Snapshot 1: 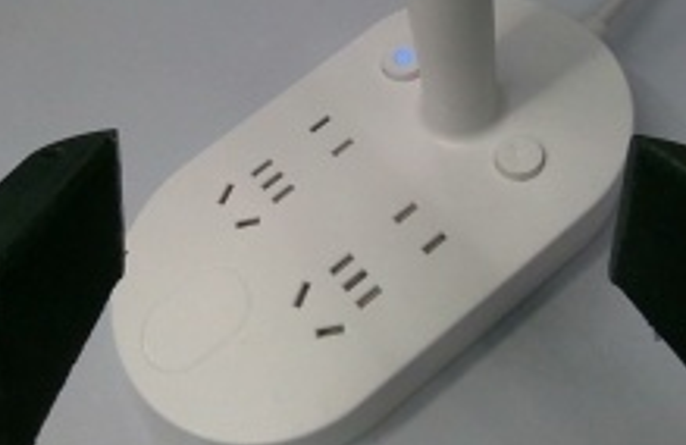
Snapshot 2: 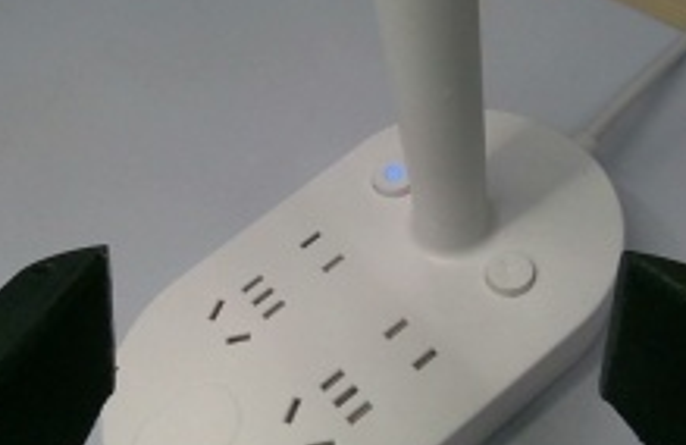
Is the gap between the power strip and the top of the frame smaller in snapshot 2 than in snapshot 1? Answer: no
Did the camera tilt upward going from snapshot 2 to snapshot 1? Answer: no
